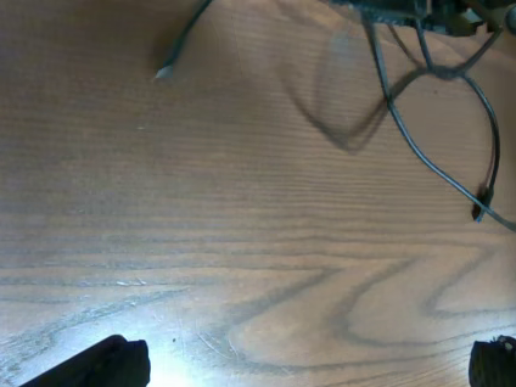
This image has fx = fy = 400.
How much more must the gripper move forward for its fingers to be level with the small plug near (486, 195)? 29.4 centimeters
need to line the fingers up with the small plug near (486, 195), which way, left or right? right
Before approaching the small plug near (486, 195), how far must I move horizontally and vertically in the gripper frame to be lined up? 17.4 centimeters right and 7.9 centimeters down
